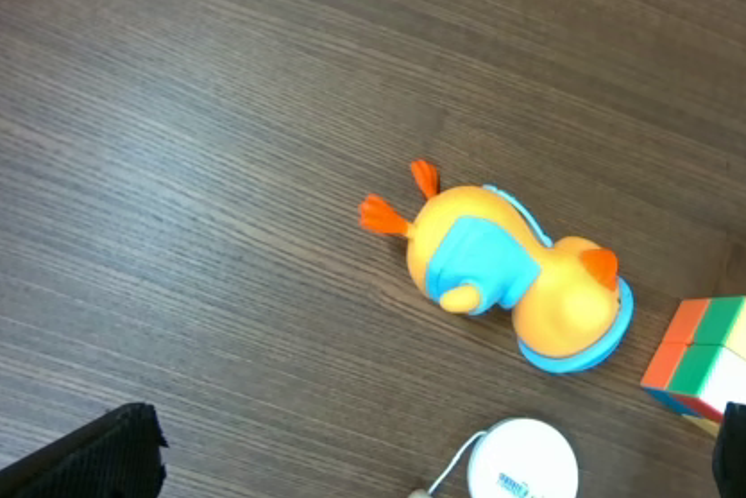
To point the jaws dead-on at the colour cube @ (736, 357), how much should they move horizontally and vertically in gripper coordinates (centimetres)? Right 12.2cm, down 8.0cm
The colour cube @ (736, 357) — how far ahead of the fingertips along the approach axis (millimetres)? ~119mm
